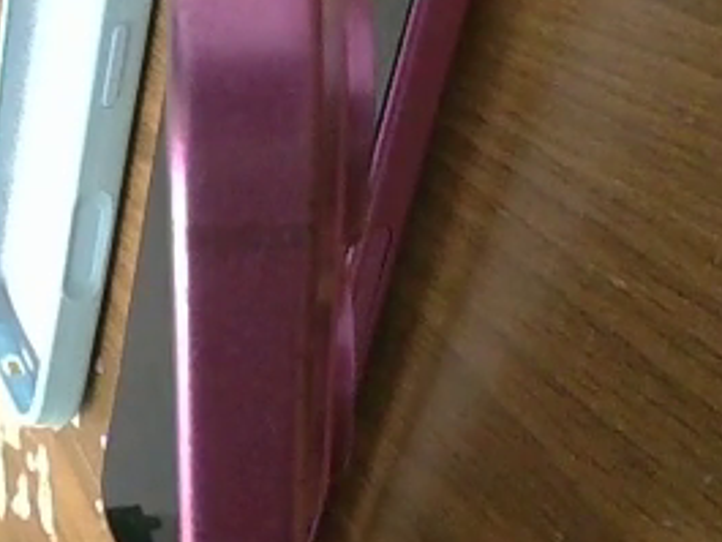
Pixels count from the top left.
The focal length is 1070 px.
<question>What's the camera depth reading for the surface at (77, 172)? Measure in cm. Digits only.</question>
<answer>22.4</answer>
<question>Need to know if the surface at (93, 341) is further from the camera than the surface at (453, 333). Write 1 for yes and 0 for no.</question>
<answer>1</answer>
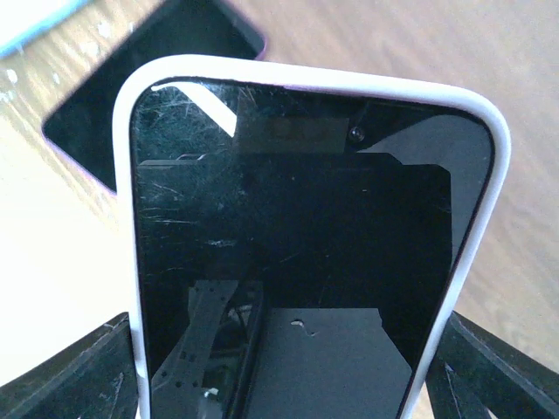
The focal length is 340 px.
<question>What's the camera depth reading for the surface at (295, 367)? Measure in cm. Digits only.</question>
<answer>8.3</answer>
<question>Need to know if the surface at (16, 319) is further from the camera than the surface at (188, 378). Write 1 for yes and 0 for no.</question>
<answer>1</answer>
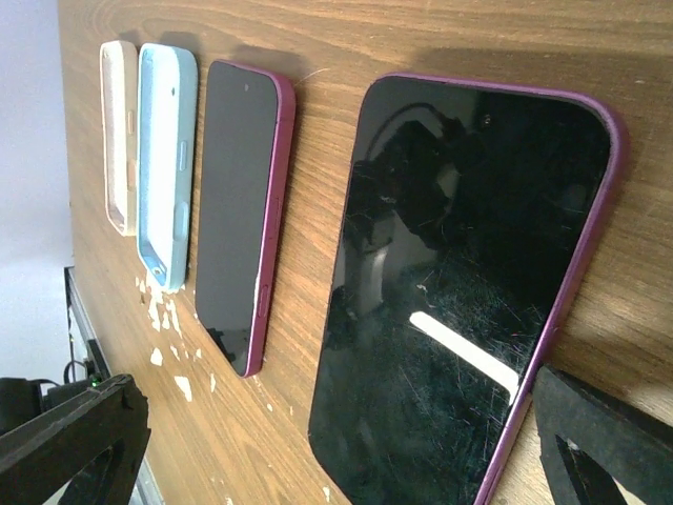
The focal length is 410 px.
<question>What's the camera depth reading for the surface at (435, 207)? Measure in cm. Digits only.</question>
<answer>10.6</answer>
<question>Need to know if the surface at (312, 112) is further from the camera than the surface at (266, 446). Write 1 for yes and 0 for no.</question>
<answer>0</answer>
